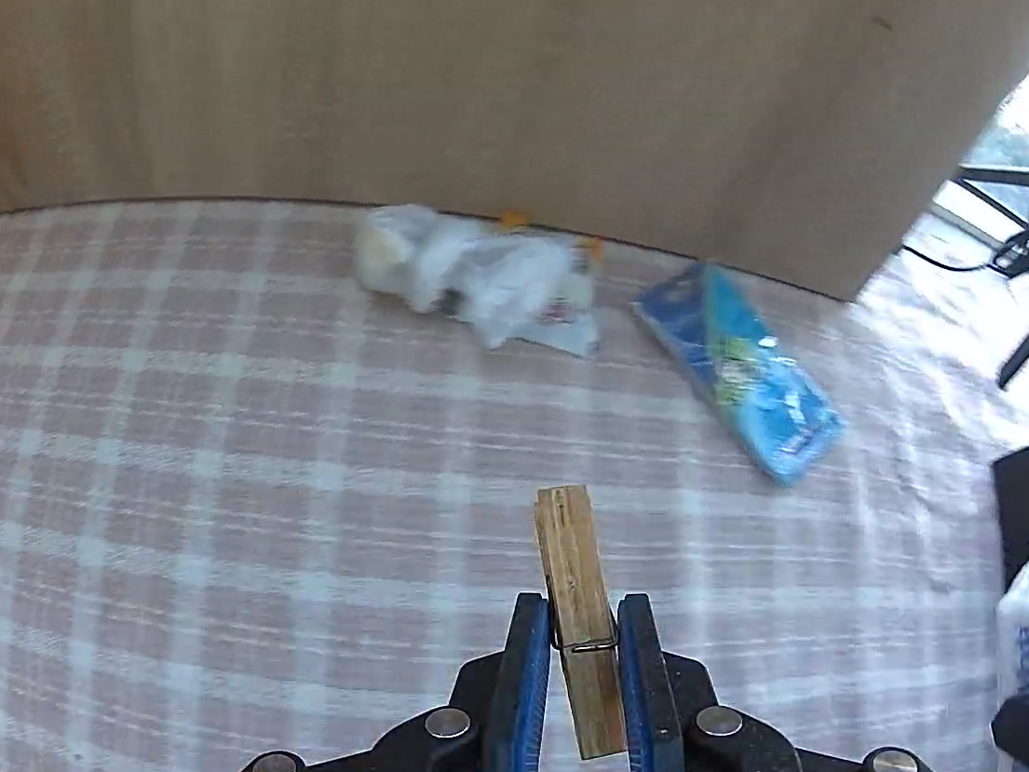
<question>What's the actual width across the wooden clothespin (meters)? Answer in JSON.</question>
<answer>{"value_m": 0.010}</answer>
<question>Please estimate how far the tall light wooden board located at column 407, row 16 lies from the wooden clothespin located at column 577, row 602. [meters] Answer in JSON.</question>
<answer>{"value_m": 0.192}</answer>
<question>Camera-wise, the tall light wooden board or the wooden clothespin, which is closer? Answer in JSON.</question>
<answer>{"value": "wooden clothespin"}</answer>
